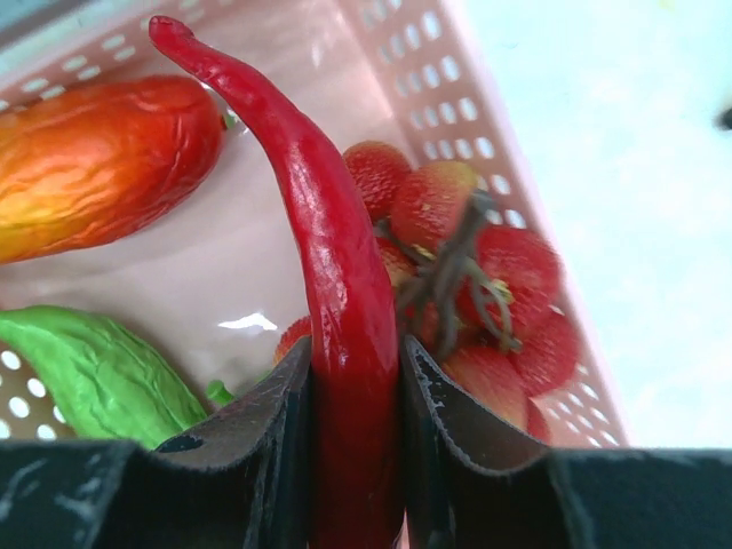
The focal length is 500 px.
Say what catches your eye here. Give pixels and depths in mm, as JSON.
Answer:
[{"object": "green vegetable", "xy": [94, 372], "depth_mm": 188}, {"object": "basket", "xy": [426, 81], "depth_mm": 187}, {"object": "long red chilli", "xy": [334, 253], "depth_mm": 113}, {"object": "red-yellow mango", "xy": [60, 167], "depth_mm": 160}]

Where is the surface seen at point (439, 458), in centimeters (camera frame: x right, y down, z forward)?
(0.9, 2.4, 6.3)

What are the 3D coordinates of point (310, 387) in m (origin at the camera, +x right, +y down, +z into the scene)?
(-0.012, 0.025, 0.109)

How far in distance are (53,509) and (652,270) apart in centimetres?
33.0

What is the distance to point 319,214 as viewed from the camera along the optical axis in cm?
11.5

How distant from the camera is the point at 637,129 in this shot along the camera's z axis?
0.888ft

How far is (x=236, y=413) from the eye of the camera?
0.289 feet

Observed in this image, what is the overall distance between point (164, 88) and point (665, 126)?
0.855ft

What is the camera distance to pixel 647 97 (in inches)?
10.54

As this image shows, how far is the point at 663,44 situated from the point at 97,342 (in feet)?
1.024

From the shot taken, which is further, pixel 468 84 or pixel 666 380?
pixel 666 380

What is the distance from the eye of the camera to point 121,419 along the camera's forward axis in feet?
0.628

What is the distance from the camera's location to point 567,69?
0.252m

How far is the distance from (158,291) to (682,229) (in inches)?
11.68

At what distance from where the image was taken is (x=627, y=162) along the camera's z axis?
27.4 cm

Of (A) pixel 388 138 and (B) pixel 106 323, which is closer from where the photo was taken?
(B) pixel 106 323

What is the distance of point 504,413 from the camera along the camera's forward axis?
0.156 meters

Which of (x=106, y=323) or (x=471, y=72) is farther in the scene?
(x=106, y=323)
